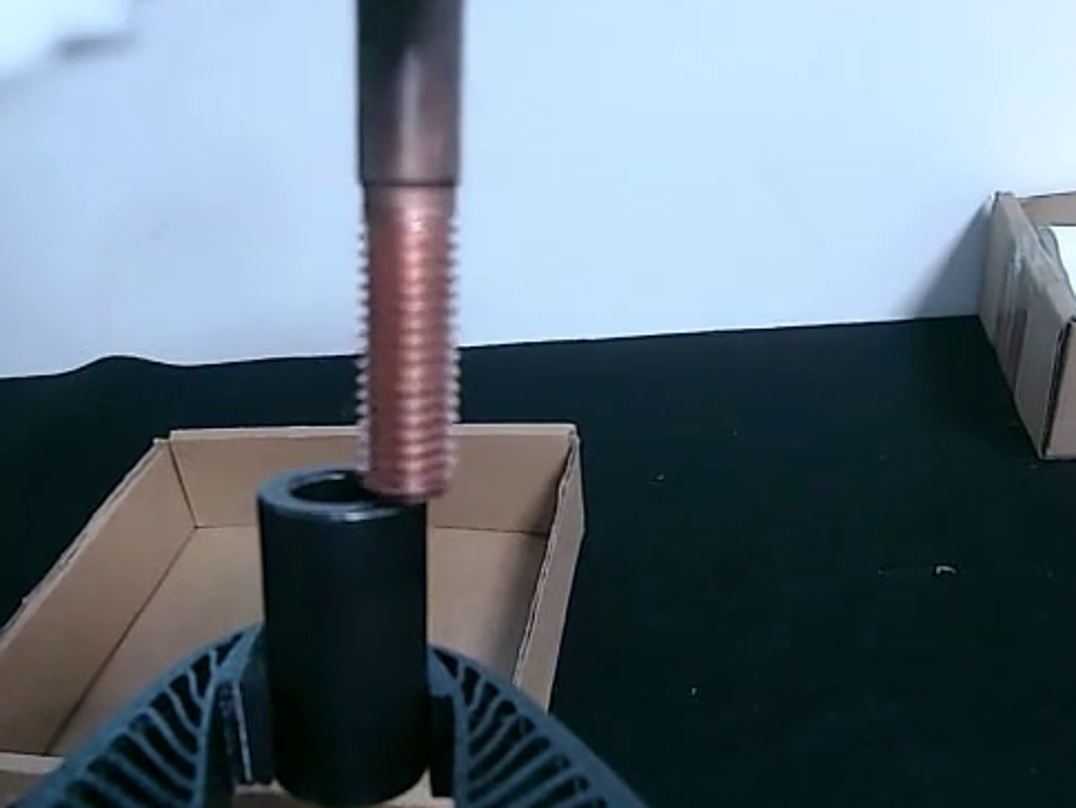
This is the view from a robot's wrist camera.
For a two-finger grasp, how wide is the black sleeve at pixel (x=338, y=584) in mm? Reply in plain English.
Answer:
The black sleeve at pixel (x=338, y=584) is roughly 19 millimetres across.
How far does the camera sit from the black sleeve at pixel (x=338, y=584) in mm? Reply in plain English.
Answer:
From the lens, the black sleeve at pixel (x=338, y=584) is about 111 millimetres away.
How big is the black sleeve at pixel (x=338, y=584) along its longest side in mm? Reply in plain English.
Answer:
The estimated length of the black sleeve at pixel (x=338, y=584) is 40 millimetres.
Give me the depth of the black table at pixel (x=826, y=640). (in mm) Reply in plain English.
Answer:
Looking through the camera, the black table at pixel (x=826, y=640) is about 292 millimetres away.
